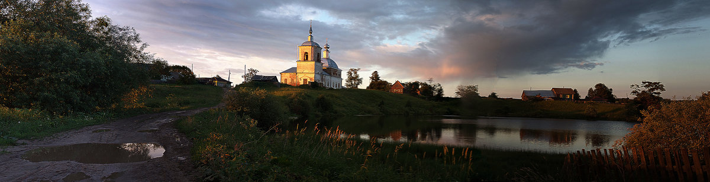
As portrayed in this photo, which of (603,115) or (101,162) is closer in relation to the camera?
(101,162)

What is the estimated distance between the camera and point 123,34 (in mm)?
28250

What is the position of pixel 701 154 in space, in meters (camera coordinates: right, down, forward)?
(12.38, 2.26, 11.03)

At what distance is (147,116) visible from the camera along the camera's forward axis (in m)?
25.5

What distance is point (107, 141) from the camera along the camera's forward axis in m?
13.2

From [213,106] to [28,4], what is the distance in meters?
21.5

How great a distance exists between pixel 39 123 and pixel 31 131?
1.96m

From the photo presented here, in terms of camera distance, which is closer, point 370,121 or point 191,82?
point 370,121

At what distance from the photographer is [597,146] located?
26406 mm

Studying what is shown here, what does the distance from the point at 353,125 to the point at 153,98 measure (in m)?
28.7

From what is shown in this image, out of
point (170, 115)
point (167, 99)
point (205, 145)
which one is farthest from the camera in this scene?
point (167, 99)

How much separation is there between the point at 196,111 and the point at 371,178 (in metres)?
27.9

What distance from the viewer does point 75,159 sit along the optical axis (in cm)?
941

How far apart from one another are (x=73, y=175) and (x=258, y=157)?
4.36 m

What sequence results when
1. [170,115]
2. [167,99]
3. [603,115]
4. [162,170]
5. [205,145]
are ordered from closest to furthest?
[162,170] → [205,145] → [170,115] → [167,99] → [603,115]

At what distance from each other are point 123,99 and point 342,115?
4105cm

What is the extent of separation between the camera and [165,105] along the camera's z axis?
39.1m

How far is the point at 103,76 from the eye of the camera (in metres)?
23.4

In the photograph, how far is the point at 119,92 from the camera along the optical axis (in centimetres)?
2547

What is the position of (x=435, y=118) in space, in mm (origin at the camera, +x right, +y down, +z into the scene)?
(16907, 5698, 64625)

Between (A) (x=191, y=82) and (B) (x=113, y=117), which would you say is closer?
(B) (x=113, y=117)

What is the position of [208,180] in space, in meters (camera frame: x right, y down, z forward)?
(-3.61, 2.20, 7.61)

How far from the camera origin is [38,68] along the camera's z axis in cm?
1970
